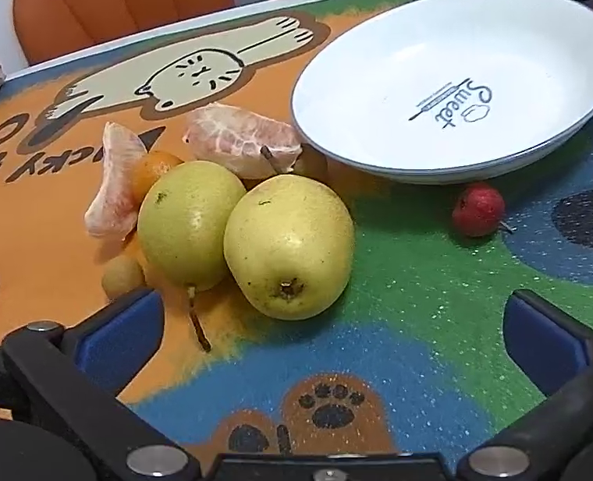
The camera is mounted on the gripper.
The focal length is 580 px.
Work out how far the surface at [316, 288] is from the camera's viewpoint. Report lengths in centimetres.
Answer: 25.1
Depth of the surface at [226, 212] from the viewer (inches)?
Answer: 11.5
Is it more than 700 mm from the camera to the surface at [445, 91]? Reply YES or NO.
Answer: NO
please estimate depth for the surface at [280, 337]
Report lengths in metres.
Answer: 0.281
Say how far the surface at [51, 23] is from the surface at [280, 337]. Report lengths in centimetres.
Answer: 109.8
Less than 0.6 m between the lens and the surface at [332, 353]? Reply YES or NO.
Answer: YES
